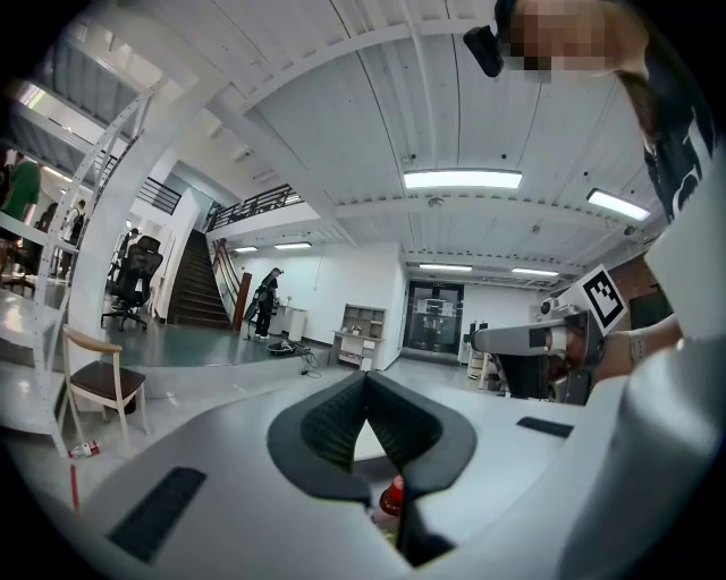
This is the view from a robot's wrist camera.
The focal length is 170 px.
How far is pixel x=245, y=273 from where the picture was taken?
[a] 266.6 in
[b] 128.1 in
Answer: b
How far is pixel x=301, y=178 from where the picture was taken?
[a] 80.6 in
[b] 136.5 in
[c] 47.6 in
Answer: a
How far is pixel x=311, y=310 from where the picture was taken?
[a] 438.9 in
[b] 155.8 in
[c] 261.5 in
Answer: b
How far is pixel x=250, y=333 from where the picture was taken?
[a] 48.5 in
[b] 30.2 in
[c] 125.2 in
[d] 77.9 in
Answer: c
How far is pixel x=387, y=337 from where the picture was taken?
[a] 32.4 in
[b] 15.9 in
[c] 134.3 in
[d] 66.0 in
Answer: c
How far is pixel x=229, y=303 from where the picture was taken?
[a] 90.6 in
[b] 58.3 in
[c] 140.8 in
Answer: c
